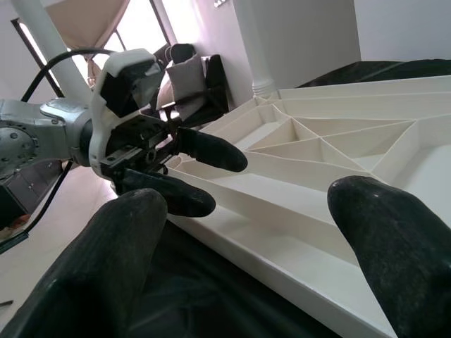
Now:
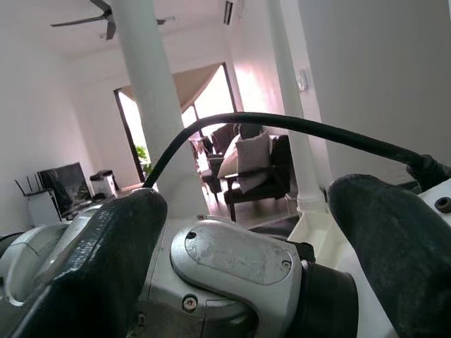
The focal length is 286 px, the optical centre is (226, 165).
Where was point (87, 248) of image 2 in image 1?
on the gripper
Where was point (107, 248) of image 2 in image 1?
on the gripper
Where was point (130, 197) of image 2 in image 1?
on the gripper
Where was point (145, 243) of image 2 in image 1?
on the gripper
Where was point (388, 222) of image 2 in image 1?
on the gripper
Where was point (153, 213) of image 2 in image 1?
on the gripper
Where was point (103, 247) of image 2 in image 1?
on the gripper
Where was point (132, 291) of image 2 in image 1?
on the gripper
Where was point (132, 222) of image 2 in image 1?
on the gripper
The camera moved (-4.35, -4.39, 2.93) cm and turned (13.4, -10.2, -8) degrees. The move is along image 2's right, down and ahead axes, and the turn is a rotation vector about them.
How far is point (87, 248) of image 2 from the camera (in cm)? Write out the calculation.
Same point in image 1: it moves with the camera, so can't triangulate
Estimated depth ≈ 6.2 cm
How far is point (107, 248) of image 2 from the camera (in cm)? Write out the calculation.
Same point in image 1: it moves with the camera, so can't triangulate
Estimated depth ≈ 6.4 cm
